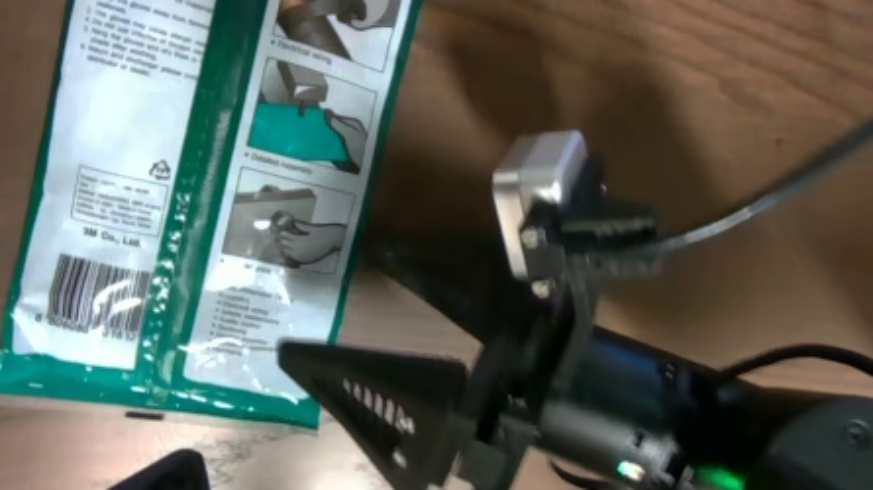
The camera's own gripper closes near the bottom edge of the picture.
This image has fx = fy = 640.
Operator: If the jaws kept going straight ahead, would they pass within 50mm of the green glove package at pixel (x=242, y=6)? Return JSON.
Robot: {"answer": false}
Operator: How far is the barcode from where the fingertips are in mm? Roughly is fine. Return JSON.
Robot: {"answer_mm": 232}
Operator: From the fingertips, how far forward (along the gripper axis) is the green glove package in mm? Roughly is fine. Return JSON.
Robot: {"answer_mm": 210}
